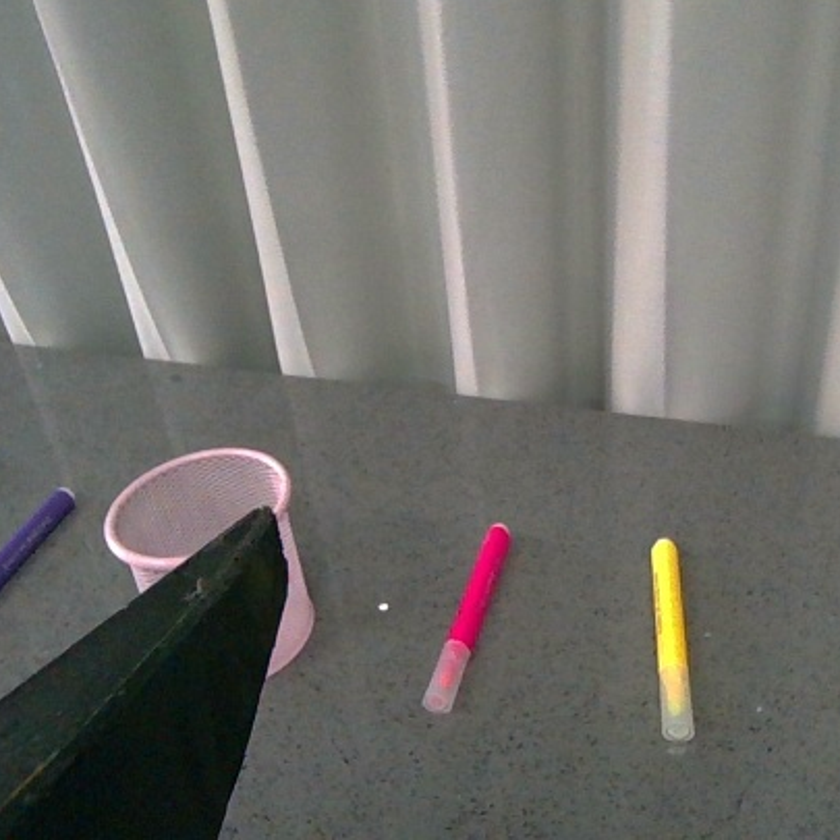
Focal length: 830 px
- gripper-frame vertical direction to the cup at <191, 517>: down
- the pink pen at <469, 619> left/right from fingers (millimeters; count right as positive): -50
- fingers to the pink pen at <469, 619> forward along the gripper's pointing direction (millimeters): 255
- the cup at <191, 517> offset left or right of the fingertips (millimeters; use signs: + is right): -201
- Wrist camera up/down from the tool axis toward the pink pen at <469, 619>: down
